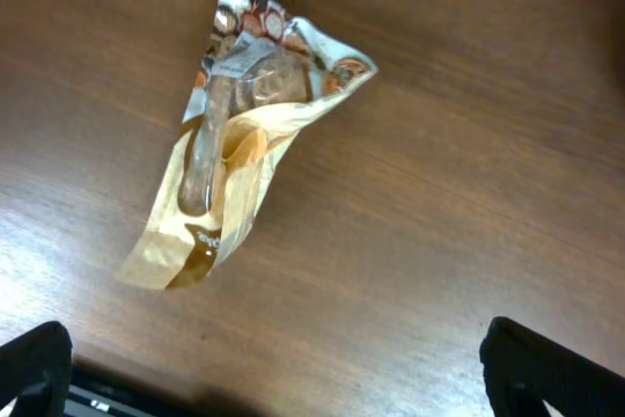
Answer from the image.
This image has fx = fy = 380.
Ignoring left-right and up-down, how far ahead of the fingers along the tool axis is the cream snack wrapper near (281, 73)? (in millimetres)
About 166mm along the axis.
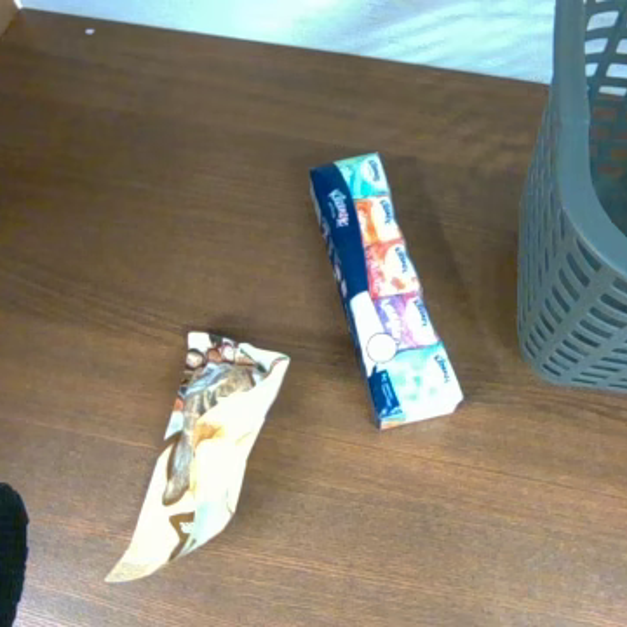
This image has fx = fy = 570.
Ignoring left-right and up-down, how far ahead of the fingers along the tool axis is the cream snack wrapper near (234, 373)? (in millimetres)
About 337mm along the axis.
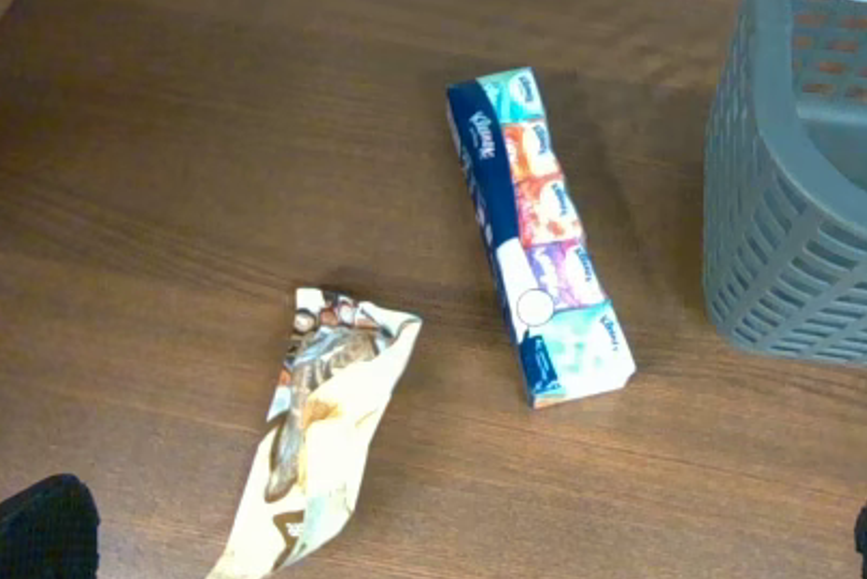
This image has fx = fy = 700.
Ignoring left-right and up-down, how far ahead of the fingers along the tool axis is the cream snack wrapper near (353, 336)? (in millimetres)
About 336mm along the axis.
